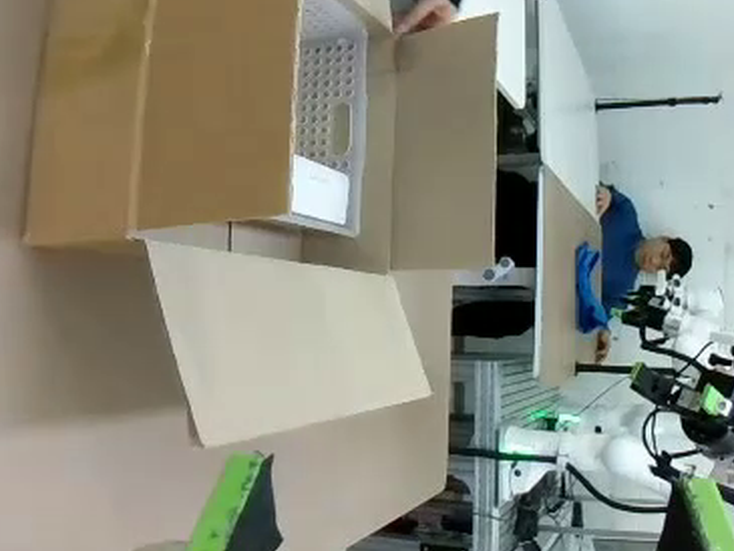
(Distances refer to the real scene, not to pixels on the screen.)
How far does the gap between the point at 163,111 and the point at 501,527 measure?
1.794 meters

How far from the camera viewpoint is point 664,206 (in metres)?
3.379

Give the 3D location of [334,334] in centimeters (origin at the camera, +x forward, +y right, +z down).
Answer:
(55.9, -2.5, 4.5)

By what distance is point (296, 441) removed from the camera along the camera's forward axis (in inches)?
29.21

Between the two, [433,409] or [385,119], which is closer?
[385,119]

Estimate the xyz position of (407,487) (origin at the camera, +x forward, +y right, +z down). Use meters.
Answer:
(1.000, 0.055, 0.299)

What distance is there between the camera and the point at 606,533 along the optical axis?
2.681 metres

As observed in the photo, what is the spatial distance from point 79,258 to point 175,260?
0.374 feet

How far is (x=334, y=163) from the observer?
2.329 ft

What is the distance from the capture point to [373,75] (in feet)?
2.403

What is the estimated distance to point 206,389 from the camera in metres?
0.393

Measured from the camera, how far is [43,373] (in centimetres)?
45.2

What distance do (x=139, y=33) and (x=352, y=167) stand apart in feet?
1.096

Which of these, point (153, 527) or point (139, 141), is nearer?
point (139, 141)

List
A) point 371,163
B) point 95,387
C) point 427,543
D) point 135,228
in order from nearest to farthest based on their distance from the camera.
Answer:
point 135,228, point 95,387, point 371,163, point 427,543

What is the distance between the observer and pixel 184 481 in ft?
1.900

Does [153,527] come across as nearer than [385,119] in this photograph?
Yes

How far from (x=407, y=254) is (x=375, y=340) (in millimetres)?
138

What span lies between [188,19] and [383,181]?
0.382 metres

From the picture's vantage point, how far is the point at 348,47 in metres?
0.716

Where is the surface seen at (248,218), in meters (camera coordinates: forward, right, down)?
(0.343, -0.056, -0.027)

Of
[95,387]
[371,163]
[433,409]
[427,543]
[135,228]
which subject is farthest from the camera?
[427,543]

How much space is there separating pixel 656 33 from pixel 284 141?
3223 millimetres
